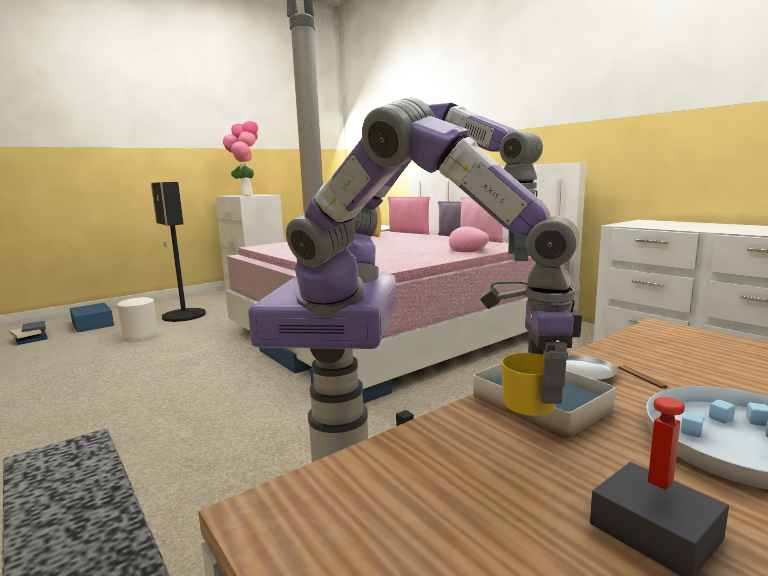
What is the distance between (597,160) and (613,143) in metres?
0.161

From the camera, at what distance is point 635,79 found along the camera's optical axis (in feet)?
10.825

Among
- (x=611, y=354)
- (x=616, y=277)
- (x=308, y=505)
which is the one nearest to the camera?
(x=308, y=505)

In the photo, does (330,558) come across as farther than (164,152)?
No

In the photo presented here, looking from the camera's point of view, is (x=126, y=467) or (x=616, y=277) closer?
(x=126, y=467)

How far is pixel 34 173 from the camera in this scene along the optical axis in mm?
4299

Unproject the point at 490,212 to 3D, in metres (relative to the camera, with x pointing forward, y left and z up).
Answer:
(0.711, -0.157, 0.112)

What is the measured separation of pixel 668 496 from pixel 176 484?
1.900m

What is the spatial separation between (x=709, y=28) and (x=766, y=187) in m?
1.025

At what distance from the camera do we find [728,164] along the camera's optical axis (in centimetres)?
295.7

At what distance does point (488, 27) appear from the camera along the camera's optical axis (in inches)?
164.20

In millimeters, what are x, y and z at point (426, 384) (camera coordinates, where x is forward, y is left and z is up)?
(2829, -250, -567)

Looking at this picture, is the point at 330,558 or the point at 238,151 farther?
the point at 238,151

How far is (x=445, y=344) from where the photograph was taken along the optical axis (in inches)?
114.16

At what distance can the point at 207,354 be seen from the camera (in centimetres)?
343.8

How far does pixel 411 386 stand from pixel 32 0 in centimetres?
456.0

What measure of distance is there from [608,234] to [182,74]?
434.6 centimetres

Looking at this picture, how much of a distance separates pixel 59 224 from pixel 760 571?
5300 millimetres

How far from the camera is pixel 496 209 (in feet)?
2.310

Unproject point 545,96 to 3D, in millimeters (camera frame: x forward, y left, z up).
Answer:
(3851, -1292, 1532)

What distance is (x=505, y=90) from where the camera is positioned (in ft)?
13.576

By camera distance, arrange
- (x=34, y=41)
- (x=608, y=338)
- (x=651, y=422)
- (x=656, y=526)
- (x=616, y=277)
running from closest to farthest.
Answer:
(x=656, y=526) → (x=651, y=422) → (x=608, y=338) → (x=616, y=277) → (x=34, y=41)

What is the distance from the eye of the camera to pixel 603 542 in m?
0.595
